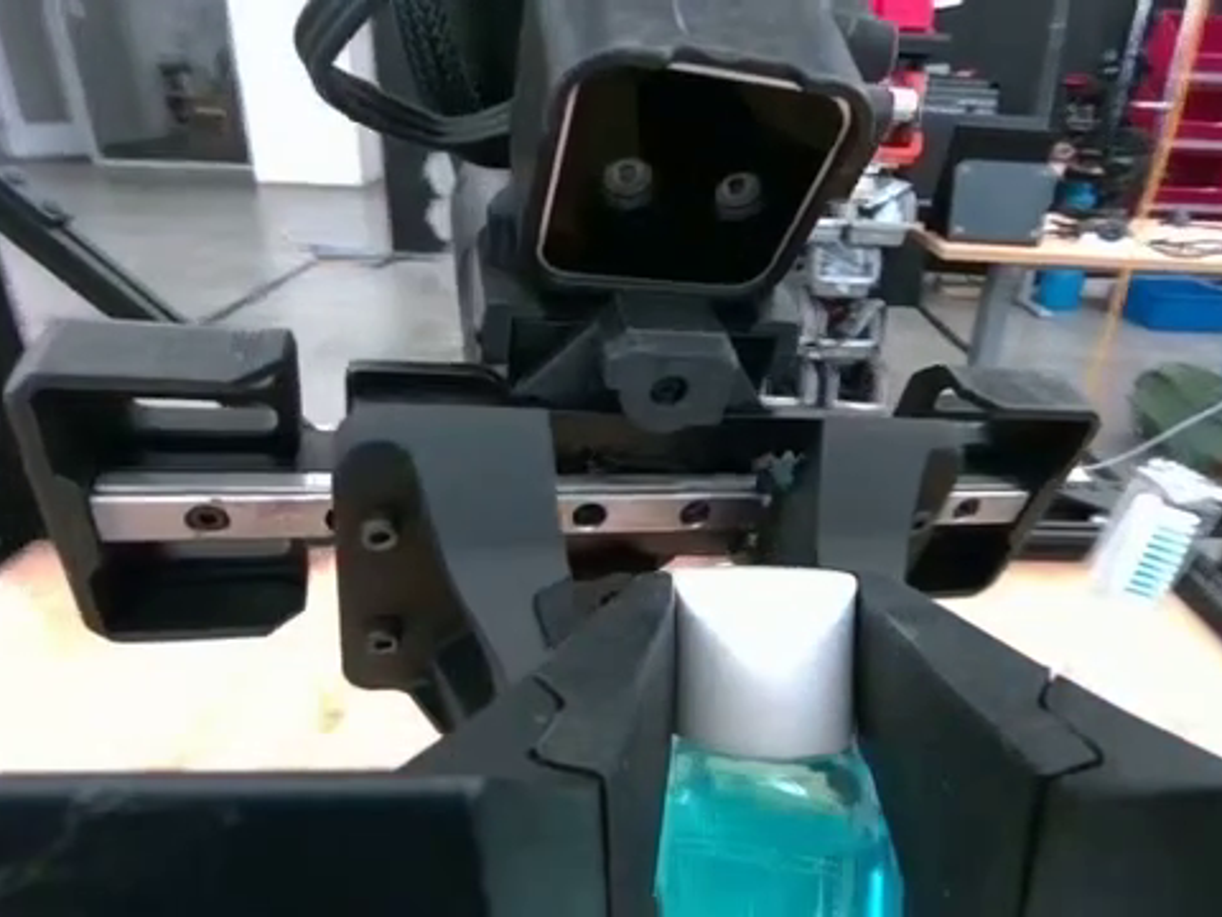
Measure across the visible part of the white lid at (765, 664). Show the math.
Real size: about 2.1 cm
Edges: (765, 569), (765, 757)
Apparent size = 757 - 569 = 188 px
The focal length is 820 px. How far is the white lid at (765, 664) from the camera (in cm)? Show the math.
Depth = focal length * real size / apparent size = 820 * 2.1 / 188 = 9.2 cm
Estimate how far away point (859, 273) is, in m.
2.044
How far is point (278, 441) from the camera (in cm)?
13.6
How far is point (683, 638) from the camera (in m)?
0.094
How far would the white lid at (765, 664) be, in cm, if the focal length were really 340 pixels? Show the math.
Depth = focal length * real size / apparent size = 340 * 2.1 / 188 = 3.8 cm
